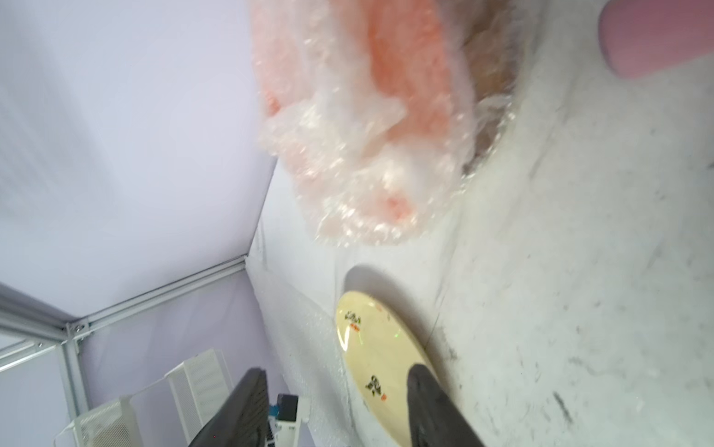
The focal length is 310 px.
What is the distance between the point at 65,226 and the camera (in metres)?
0.357

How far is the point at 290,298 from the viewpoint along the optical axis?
0.558m

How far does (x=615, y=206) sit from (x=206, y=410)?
2.300 feet

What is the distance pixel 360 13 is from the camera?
118mm

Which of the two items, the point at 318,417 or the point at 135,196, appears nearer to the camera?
the point at 135,196

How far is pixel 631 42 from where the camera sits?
0.311ft

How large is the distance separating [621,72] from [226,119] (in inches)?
13.17

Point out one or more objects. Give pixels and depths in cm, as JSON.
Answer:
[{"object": "wrapped orange plate", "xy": [404, 31], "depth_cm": 11.3}]

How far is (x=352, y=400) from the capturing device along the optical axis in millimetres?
450

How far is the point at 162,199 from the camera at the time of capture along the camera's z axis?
412 mm

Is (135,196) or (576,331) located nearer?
(576,331)

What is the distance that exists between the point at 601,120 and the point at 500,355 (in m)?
0.141

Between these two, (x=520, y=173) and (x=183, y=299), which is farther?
(x=183, y=299)

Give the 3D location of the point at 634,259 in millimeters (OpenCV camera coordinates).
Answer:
(111, 13, 134)

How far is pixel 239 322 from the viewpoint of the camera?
0.789 meters

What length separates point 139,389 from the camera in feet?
2.186

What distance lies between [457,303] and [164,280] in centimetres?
70.5

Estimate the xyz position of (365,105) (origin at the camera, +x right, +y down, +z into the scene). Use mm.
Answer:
(3, -43, 121)
